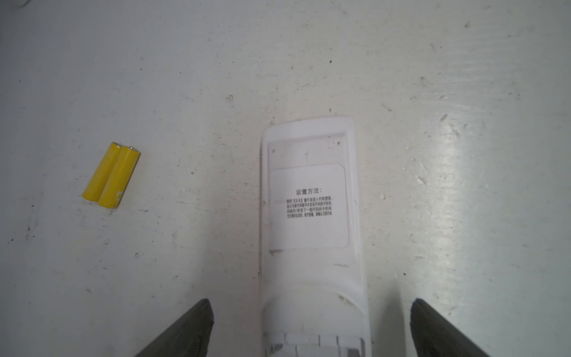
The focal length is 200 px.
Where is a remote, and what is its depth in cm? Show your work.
Position in the image: (310, 272)
Endpoints: (260, 241), (361, 236)
Span in the image = sqrt((361 - 260)**2 + (241 - 236)**2) = 101 px
Real span ~ 5.5 cm
Depth = focal length * real span / span in the image = 200 * 5.5 / 101 = 10.9 cm
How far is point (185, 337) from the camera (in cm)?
7.3
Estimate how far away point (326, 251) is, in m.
0.104
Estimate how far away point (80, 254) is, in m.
0.154
